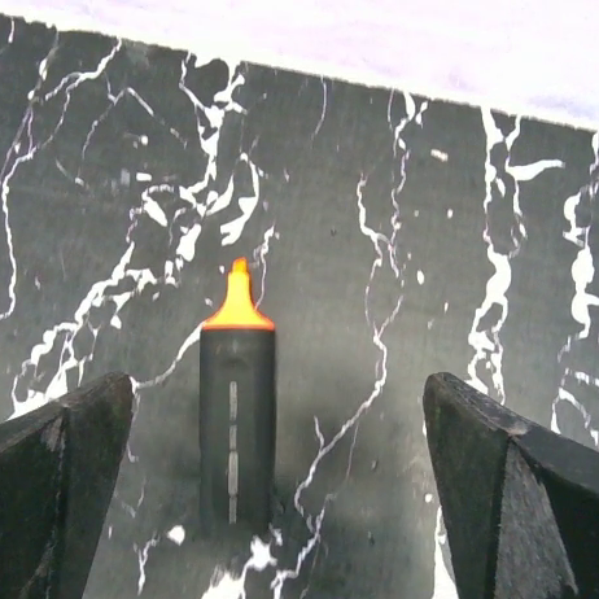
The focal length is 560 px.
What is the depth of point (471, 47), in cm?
21.5
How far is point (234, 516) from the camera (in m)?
0.19
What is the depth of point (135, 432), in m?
0.21
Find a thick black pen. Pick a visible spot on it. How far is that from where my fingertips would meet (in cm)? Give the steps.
Where the fingertips would meet: pixel (274, 383), depth ≈ 14.9 cm
Thick black pen: pixel (236, 331), depth ≈ 20.4 cm
Forward = object depth - fingertip depth = 20.4 - 14.9 = 5.5 cm
Right of the fingertips ≈ -1.7 cm
Down from the fingertips ≈ -1.2 cm
Distance = sqrt(forward^2 + right^2 + down^2) = sqrt(5.5^2 + (-1.7)^2 + (-1.2)^2) = 5.9 cm
